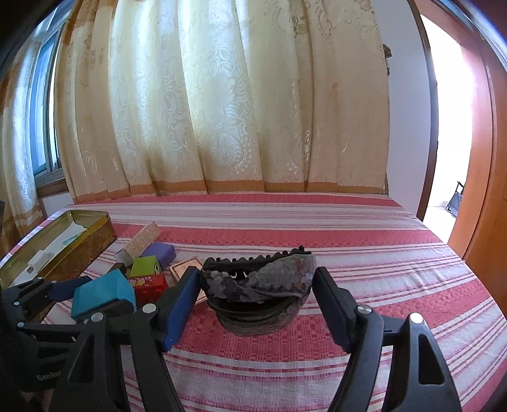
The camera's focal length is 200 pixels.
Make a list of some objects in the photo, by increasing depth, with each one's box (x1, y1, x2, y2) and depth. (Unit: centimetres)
red box: [128, 274, 168, 308], 17.1 cm
green box: [129, 255, 162, 278], 20.2 cm
beige box: [115, 222, 159, 266], 22.9 cm
purple box: [141, 242, 176, 270], 24.6 cm

